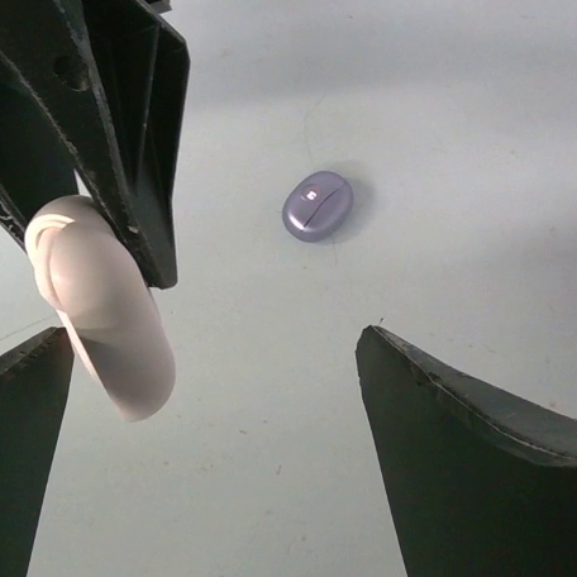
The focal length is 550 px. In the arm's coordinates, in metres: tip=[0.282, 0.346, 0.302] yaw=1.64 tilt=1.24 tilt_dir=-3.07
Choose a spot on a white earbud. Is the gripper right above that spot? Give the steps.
White earbud: at (90, 282)
Spot straight below the gripper: (224, 426)
Error right in the image ≈ -0.032 m
Error up in the image ≈ 0.011 m
Image right, in the arm's axes = (cos(yaw), sin(yaw)) = (cos(1.64), sin(1.64)) = (-0.069, 0.998)
Image up, in the arm's axes = (-sin(yaw), cos(yaw)) = (-0.998, -0.069)
Move = error right · image right + error up · image up = -0.032 · (-0.069, 0.998) + 0.011 · (-0.998, -0.069) = (-0.009, -0.033) m
New position = tip + move = (0.282, 0.346) + (-0.009, -0.033) = (0.273, 0.313) m
Length of the move = √((-0.009)² + (-0.033)²) = 0.034 m
Lined up (within 0.02 m)? 0.034 ≥ 0.02, so no
